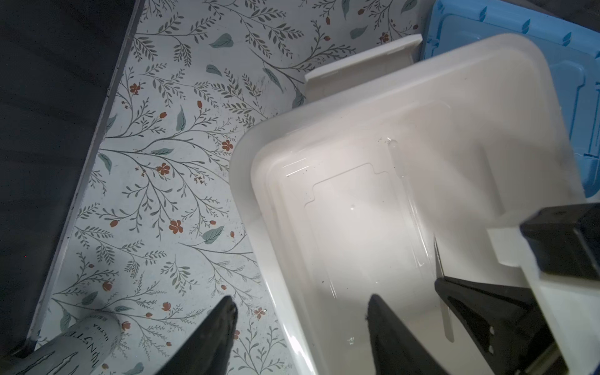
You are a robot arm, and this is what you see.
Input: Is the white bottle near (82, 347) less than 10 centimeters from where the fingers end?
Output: no
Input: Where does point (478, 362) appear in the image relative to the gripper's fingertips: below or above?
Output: below
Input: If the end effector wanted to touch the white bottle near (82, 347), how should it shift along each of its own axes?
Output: 24.2 centimeters left, 16.6 centimeters down, 7.7 centimeters forward
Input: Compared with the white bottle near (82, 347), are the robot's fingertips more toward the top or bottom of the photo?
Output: top
